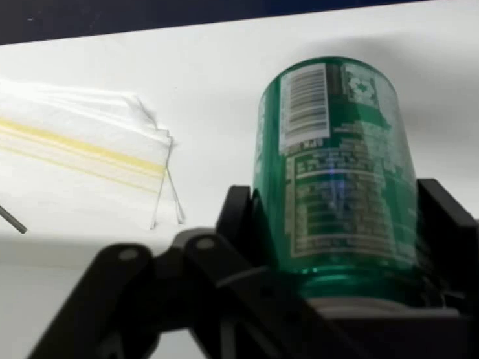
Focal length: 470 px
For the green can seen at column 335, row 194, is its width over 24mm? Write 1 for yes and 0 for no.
1
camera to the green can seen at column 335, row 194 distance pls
13.0cm.
